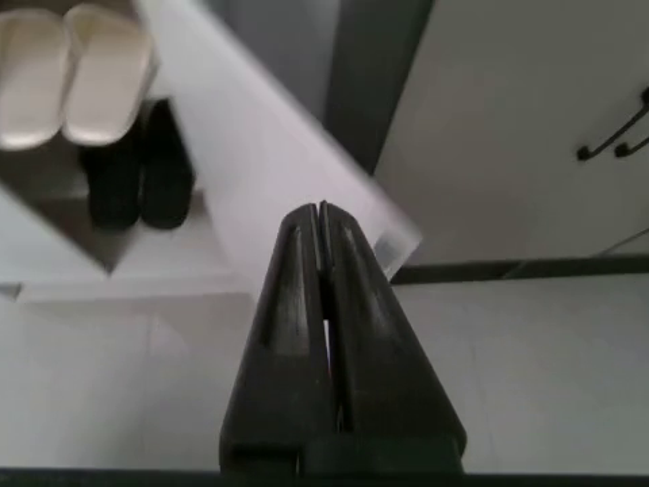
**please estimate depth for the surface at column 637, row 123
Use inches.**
approximately 19.6 inches

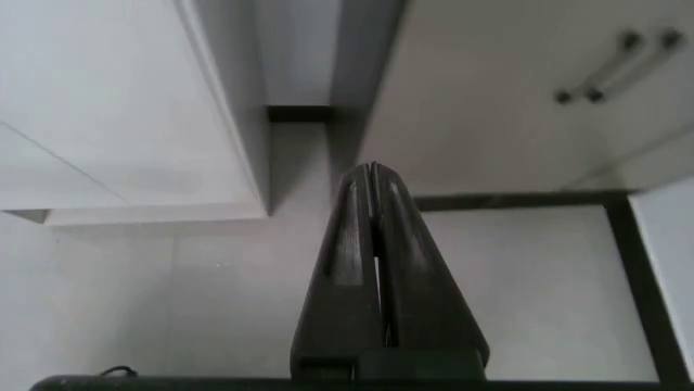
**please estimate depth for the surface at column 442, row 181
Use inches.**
approximately 32.2 inches

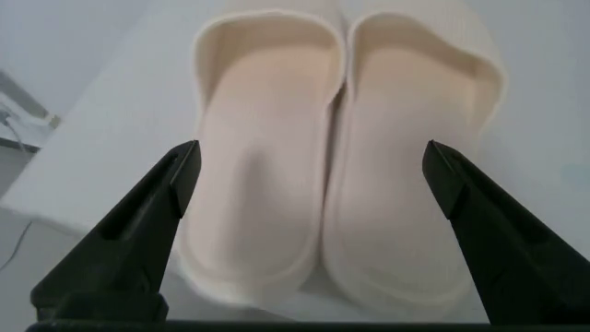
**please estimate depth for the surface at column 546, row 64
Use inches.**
approximately 10.4 inches

